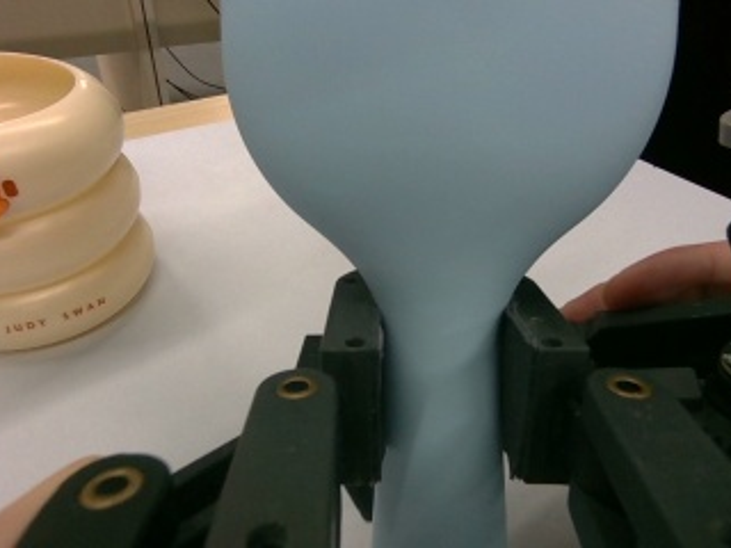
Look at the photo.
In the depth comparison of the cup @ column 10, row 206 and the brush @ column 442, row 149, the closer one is the brush.
